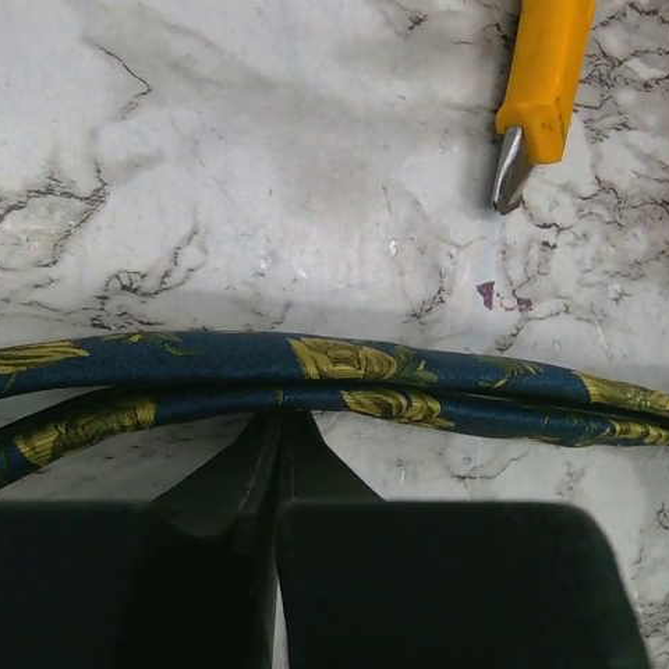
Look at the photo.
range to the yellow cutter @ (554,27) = 15.8 centimeters
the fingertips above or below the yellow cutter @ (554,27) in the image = below
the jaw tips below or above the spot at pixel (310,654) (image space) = above
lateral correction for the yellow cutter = right
